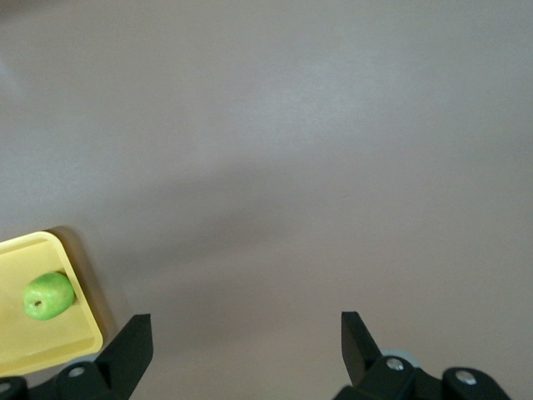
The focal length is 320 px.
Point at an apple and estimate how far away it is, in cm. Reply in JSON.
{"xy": [47, 296], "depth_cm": 56.6}
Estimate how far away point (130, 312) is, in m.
0.650
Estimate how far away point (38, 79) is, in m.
0.555
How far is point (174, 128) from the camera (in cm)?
57.4
